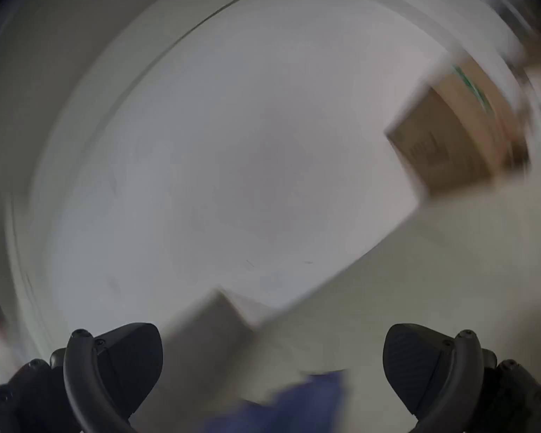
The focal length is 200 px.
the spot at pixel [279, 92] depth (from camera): 121.3 cm
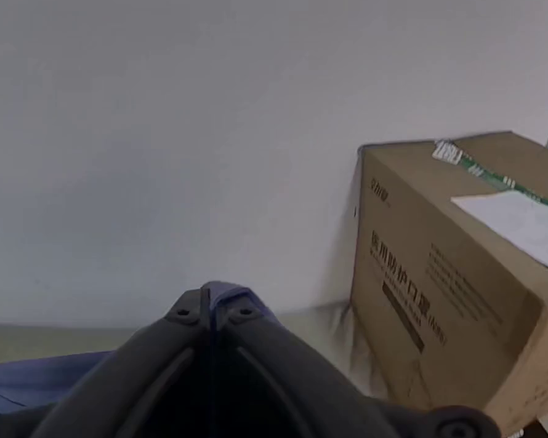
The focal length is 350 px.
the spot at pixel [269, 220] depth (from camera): 91.2 cm
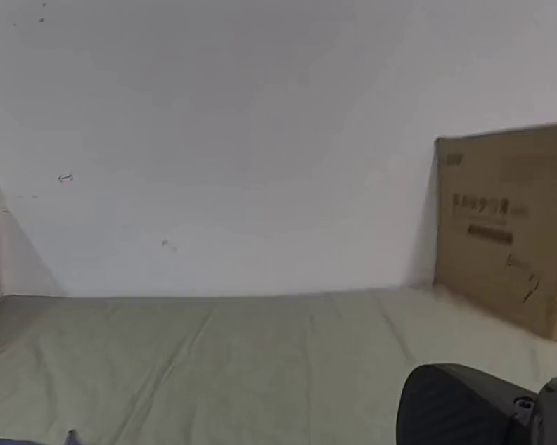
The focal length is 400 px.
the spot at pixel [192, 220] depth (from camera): 123.0 cm
